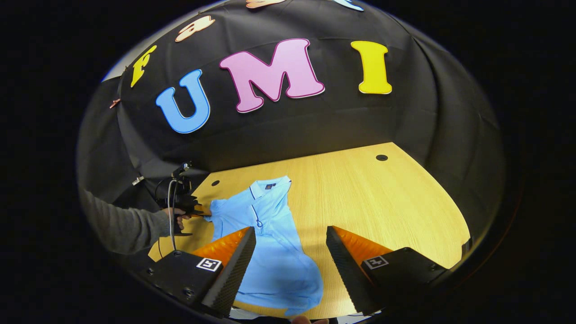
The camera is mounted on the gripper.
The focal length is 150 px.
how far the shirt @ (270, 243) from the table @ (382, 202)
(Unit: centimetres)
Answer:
31.6
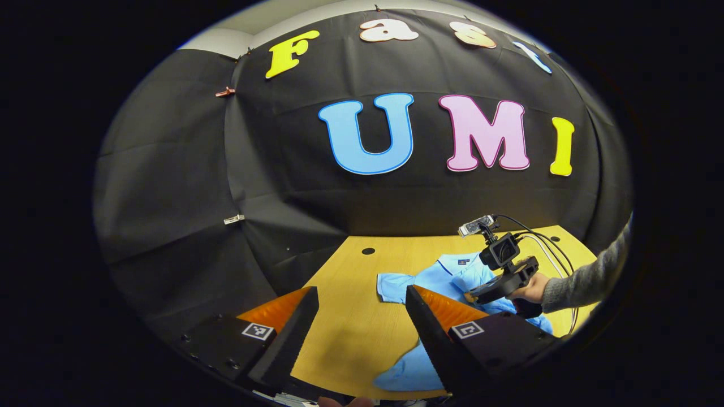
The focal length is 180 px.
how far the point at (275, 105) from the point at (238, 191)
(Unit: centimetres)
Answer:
46.1
